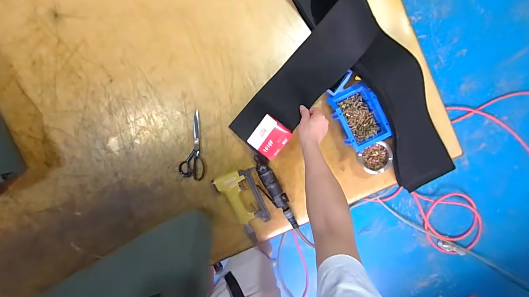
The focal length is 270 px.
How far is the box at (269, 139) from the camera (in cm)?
78.2
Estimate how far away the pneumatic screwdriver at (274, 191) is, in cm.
85.7
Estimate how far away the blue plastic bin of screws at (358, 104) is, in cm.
82.6
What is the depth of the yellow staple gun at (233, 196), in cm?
85.3
